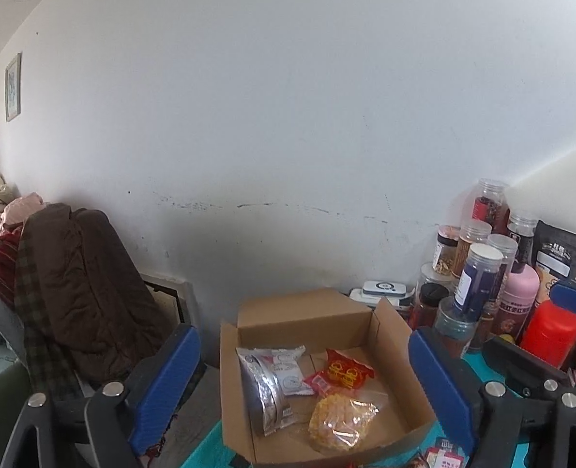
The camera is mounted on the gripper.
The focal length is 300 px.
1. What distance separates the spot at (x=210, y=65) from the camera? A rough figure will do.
62 centimetres
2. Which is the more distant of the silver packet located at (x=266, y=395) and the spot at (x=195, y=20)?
The spot at (x=195, y=20)
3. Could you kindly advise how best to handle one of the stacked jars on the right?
Take a jar from the top of a stack first, holding it gently and lifting it straight up so the others don't topple.
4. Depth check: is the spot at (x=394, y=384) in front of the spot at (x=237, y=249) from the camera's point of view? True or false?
True
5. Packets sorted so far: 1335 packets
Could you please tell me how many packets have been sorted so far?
1335 packets
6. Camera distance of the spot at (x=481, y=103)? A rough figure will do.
45 centimetres
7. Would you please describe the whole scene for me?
An open cardboard box holding several plastic packets sits on a teal patterned surface in front of a plain pale wall. Jars and containers are stacked on the right, and dark clothing or fabric is draped on the left. Parts of the gripper show along the lower edges of the view.
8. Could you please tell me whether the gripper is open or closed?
The gripper is open, with its jaws spread wide apart.
